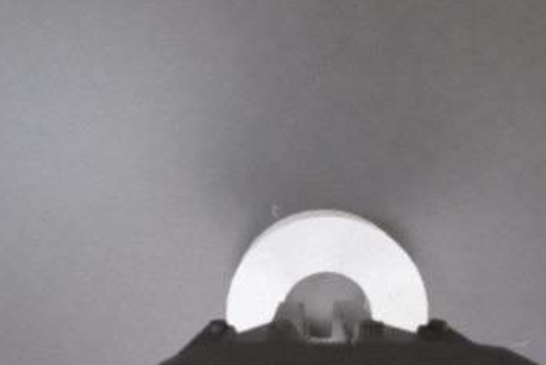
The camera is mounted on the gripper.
the roll of tape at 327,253 along-axis distance ahead of gripper = 3.0 cm
pixel 0,263 left/right of gripper = Left
gripper-frame up/down to the roll of tape = 1.8 cm up
Euclidean distance to pixel 111,46 from fingertips = 12.7 cm
forward distance from the gripper tips along the approach axis to pixel 0,263 = 5.2 cm
wrist image vertical delta from the gripper axis to pixel 0,263 = 0.8 cm up
the roll of tape offset from gripper (L/R) = 0.5 cm to the right
